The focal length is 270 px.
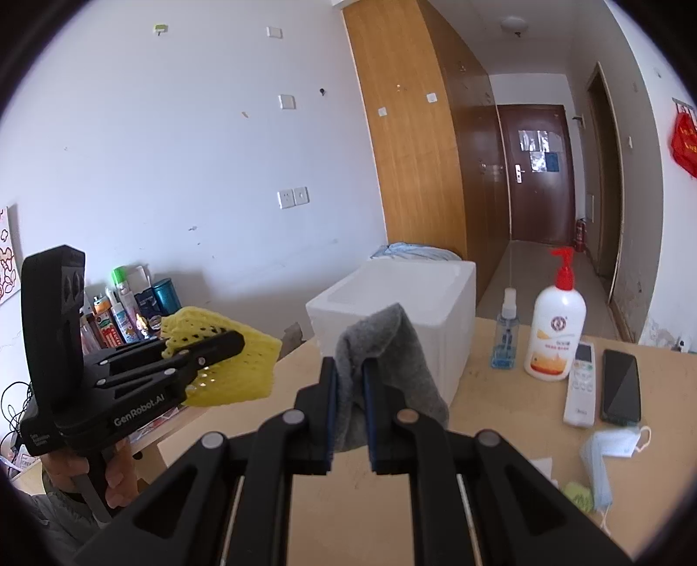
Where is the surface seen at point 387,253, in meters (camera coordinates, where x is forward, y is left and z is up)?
(1.768, -0.255, 0.290)

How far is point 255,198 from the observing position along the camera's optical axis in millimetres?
1073

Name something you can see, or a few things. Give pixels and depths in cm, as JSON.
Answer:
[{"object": "plain grey sock", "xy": [388, 357], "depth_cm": 12.0}, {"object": "pale tan worktop", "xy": [485, 404], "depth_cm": 31.2}, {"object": "white lotion bottle", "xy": [556, 322], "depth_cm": 27.2}]

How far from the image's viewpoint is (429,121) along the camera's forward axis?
1306mm

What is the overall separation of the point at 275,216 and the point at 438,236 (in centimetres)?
102.9

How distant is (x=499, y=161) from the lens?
2.566m

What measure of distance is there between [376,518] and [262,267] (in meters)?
1.108

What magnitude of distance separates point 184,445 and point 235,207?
37.41 inches

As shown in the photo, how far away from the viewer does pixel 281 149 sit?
1117 millimetres

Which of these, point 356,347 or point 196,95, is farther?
point 196,95

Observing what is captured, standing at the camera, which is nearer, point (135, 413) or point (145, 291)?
point (135, 413)

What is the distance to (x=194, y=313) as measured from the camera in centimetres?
18.1

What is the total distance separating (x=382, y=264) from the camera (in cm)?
42.7

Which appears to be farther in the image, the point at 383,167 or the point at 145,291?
the point at 383,167

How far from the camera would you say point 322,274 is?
1.454 metres

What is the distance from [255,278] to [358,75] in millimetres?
1552

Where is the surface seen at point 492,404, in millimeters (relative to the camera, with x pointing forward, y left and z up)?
(308, -197, -148)

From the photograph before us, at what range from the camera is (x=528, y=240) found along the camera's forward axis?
321.6 centimetres
